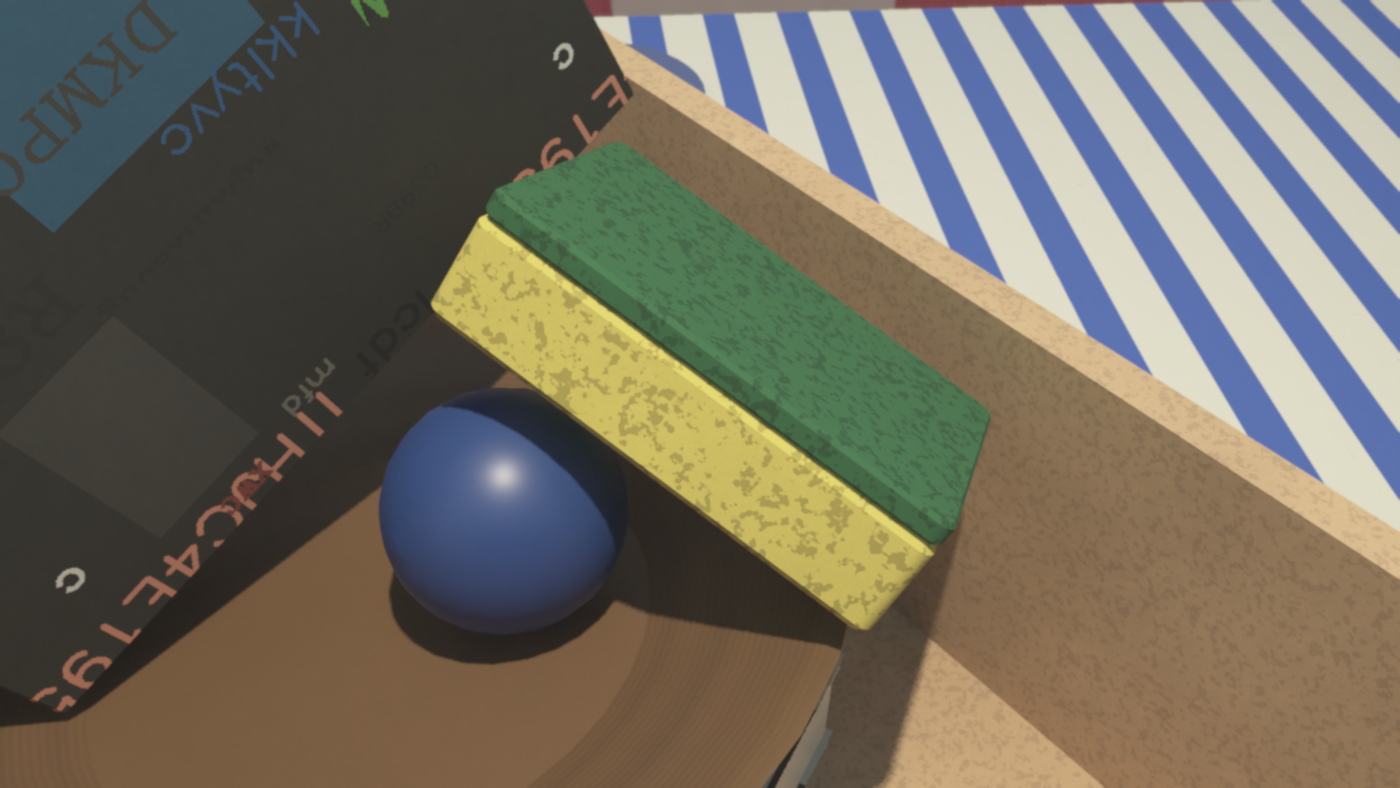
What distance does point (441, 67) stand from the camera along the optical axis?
308 millimetres

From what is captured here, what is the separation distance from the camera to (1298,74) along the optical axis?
67.0 cm

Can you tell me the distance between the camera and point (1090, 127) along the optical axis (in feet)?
2.06

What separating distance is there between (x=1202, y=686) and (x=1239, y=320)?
0.24 meters

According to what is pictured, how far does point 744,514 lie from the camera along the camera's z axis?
0.28 metres

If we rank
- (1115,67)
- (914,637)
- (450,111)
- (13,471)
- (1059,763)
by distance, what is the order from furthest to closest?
(1115,67) → (914,637) → (1059,763) → (450,111) → (13,471)

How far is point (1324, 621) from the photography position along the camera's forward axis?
286 mm

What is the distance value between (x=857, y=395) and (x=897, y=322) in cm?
7.1

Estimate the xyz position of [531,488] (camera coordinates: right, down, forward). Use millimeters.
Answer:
(-35, 20, 294)

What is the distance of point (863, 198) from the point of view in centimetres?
36.1

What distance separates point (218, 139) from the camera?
0.28 meters

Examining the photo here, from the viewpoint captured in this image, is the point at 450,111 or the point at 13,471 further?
the point at 450,111

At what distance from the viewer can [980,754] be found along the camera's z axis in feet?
1.22

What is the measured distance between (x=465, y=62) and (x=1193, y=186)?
1.260 feet

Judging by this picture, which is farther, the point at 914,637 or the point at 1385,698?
the point at 914,637

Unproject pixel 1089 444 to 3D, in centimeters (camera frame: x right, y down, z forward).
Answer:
(8.9, 1.2, 31.9)

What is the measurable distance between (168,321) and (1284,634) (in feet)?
0.80
